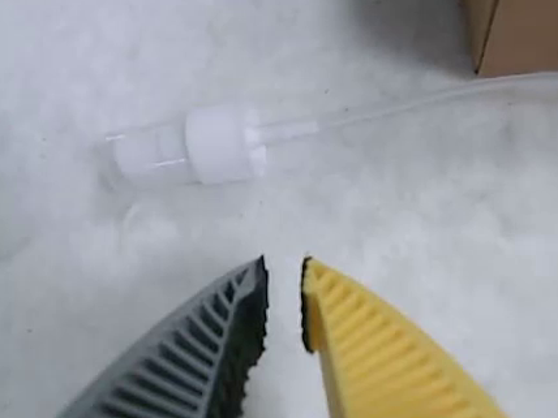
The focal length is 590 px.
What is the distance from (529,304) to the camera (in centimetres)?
15.0

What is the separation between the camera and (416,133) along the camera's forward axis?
16.8cm

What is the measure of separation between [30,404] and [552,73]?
0.172 metres

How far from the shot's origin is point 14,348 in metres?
0.169

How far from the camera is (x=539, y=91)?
0.166 m

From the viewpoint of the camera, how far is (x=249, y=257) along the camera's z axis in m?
0.166

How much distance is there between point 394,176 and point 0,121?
4.98 inches

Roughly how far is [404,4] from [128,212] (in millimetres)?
107

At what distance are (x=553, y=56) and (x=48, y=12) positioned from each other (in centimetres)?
16.4

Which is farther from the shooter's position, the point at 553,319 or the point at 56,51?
the point at 56,51

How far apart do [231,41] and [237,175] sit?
0.047m

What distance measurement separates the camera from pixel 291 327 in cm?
16.0

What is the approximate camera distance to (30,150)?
188 millimetres

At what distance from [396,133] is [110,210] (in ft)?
0.287

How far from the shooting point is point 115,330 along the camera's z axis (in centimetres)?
16.6

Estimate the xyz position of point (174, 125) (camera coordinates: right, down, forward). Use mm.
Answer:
(-32, -26, 180)

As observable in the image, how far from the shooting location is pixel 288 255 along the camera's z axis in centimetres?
16.5

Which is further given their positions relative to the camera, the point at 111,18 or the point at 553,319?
the point at 111,18

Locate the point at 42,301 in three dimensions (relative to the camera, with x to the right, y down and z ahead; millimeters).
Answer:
(-67, 26, 172)

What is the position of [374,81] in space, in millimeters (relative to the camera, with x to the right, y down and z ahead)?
(29, -39, 176)
